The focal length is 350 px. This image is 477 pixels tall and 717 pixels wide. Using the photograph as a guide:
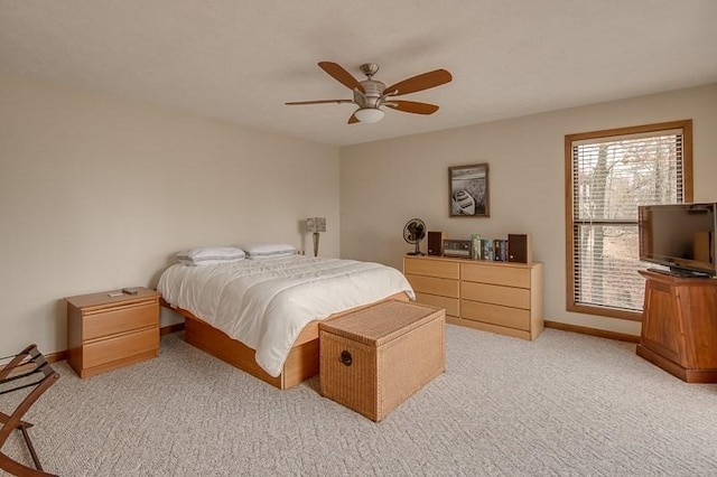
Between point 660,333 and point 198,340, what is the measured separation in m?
4.14

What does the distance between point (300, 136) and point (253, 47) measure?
265 cm

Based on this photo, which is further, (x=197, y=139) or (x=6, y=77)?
(x=197, y=139)

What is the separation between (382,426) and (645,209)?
3039 mm

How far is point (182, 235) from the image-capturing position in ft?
13.0

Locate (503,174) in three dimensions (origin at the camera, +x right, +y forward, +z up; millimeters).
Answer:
(1773, 4246, 787)

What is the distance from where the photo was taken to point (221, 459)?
1.83 meters

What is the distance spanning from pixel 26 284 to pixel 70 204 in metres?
0.76

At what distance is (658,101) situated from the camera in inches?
131

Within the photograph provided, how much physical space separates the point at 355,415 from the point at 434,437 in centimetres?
50

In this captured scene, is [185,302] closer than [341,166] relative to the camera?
Yes

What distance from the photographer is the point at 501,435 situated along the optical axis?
6.66 ft

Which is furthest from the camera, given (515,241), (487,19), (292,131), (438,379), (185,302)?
(292,131)

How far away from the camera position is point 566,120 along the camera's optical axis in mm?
3795

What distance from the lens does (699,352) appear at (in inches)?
104

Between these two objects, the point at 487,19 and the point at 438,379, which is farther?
the point at 438,379

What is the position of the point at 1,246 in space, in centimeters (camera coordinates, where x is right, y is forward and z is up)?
(-291, 283, -7)

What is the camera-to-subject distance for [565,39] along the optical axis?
234 centimetres

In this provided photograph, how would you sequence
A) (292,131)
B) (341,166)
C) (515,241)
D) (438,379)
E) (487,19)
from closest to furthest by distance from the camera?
(487,19), (438,379), (515,241), (292,131), (341,166)

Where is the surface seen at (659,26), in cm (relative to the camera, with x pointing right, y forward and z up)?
(189, 218, 133)

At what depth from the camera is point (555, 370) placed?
291cm

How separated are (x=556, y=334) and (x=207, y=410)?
11.5 ft

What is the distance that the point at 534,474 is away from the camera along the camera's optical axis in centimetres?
172
